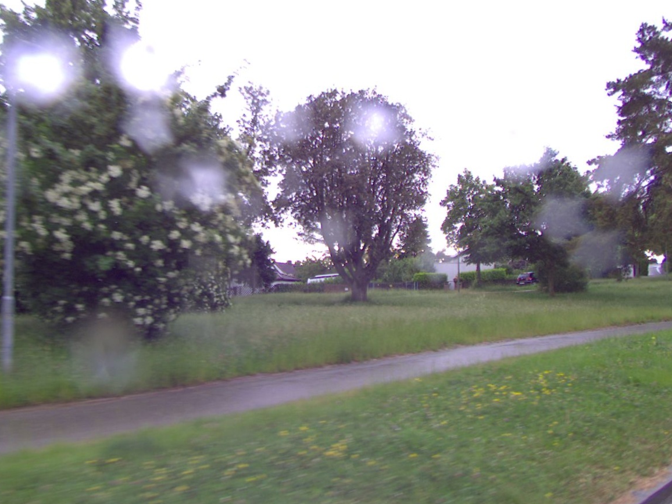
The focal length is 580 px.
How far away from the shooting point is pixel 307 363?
9.28 meters

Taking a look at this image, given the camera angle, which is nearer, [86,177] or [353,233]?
[86,177]

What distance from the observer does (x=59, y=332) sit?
9.43m

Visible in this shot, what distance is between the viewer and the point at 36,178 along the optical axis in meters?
8.88

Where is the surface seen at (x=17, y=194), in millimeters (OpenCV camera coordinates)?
(-4501, -789, 7755)

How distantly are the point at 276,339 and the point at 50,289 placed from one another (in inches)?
147

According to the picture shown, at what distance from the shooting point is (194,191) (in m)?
9.71

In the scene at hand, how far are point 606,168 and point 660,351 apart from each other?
20806mm

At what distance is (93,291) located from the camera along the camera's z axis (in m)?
9.24

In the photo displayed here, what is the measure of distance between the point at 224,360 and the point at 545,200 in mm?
33672

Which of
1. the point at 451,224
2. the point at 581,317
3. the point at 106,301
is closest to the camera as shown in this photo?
the point at 106,301

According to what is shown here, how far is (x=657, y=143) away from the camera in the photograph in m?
27.5

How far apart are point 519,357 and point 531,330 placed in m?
6.95

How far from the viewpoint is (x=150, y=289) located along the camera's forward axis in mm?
9715

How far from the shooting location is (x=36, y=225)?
7.94 m

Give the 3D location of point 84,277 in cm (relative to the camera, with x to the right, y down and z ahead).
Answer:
(-446, 43, 982)

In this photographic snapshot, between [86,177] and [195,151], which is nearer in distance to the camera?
[86,177]

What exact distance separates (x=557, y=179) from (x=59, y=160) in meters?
34.7

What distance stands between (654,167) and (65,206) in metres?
30.7

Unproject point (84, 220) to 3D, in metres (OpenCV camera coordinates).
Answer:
(-3.87, -0.47, 8.54)

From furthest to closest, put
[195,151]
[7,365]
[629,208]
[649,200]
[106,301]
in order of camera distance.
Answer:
[649,200]
[629,208]
[195,151]
[106,301]
[7,365]

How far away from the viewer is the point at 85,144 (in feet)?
29.5

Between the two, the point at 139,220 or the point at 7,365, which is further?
the point at 139,220
